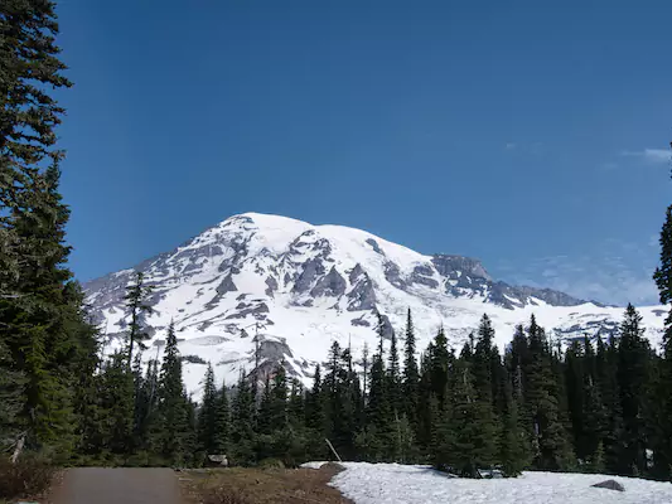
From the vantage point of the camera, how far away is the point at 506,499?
59.1ft

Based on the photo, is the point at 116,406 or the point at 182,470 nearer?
the point at 182,470

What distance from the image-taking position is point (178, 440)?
2033 inches

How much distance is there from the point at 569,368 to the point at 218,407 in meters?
48.7

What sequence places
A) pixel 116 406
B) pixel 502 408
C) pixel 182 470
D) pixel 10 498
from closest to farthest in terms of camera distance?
1. pixel 10 498
2. pixel 182 470
3. pixel 116 406
4. pixel 502 408

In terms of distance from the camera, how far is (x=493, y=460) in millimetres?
24271

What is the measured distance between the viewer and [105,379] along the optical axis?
46444 millimetres

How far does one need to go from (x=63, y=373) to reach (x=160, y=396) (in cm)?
3892

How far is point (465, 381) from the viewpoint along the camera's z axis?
26004mm

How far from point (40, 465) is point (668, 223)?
35.4 m

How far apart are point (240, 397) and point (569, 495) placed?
52.3 metres

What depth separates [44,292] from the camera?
25.4 m

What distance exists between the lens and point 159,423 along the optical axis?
1975 inches

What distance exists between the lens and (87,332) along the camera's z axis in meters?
39.4

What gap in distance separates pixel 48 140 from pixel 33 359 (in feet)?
39.9

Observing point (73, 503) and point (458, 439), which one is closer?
point (73, 503)

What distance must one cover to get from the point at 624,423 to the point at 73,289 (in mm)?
53105

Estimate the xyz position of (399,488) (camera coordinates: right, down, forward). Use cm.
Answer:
(241, 902, 2082)

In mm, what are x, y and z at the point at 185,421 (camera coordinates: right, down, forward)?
(-17078, 19323, 62592)

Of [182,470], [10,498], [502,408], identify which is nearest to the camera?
[10,498]

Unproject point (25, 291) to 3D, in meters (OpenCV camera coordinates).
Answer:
(-13.95, 1.79, 24.84)

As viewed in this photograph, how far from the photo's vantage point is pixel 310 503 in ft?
58.4
